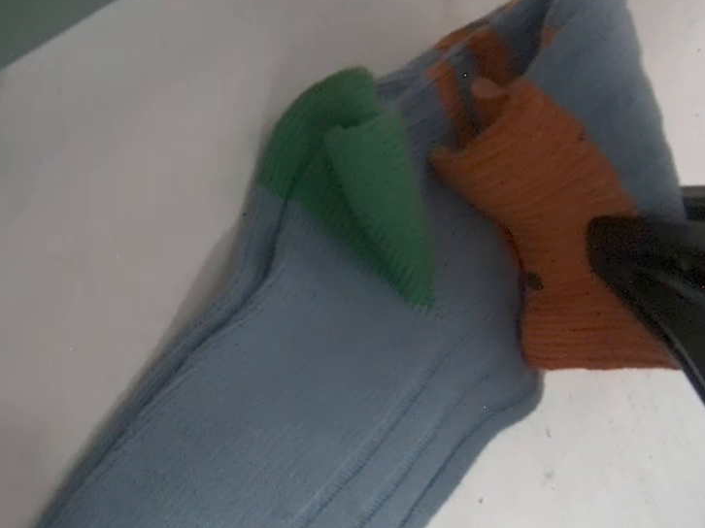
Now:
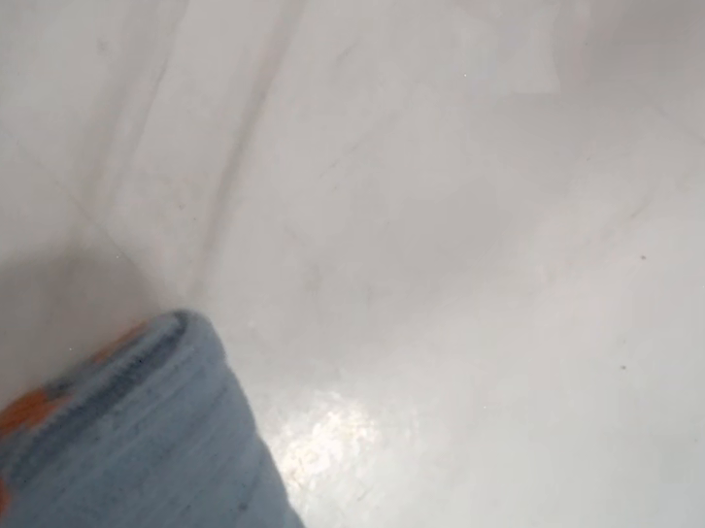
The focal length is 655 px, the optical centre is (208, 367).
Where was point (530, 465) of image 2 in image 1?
hidden
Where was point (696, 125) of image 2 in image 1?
out of view
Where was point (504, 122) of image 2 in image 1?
out of view
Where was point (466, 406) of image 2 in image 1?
hidden
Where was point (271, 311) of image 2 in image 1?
hidden
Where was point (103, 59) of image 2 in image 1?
out of view
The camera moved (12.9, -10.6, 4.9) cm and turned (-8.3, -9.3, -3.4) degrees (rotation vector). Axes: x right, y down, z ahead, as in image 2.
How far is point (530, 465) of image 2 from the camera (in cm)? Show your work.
Same point in image 1: hidden, so can't triangulate
Estimated depth ≈ 14.3 cm
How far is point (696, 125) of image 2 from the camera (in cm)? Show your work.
Same point in image 1: out of view, so can't triangulate
Estimated depth ≈ 14.1 cm
